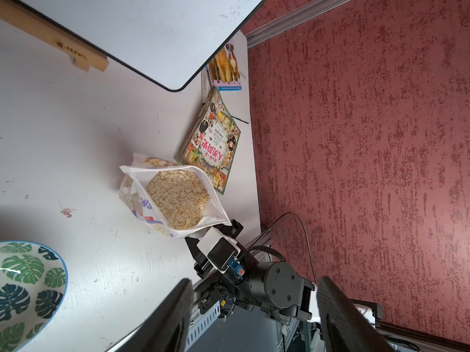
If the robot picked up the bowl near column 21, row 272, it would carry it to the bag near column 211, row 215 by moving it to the right in the frame.
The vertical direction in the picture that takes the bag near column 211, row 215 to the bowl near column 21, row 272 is down.
